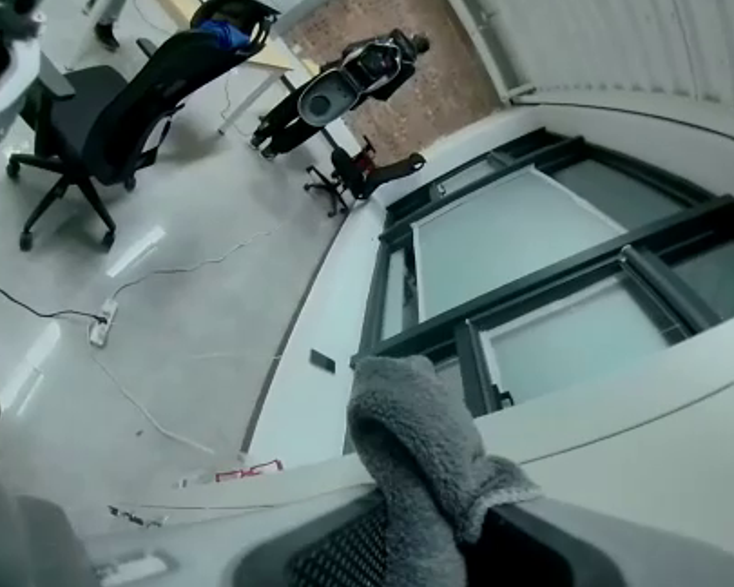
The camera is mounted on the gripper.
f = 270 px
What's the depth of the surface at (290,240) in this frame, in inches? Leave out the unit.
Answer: 90.4
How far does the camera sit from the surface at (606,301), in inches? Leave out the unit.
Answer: 34.0
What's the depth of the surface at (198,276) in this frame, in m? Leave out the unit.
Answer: 1.460
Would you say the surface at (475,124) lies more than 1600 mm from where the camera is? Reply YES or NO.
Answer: YES
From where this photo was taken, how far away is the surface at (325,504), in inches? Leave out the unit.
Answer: 2.9
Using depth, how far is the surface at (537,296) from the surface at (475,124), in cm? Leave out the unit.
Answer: 352.0
